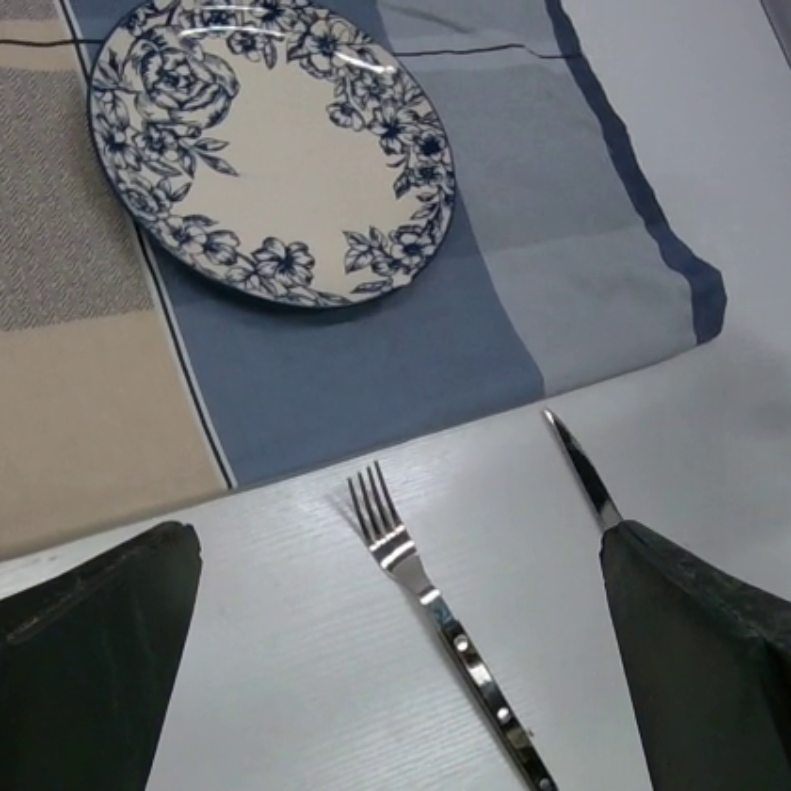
What's the depth to the fork at column 447, row 631?
About 0.406 m
left or right of the jaws: the fork at column 447, row 631
Right
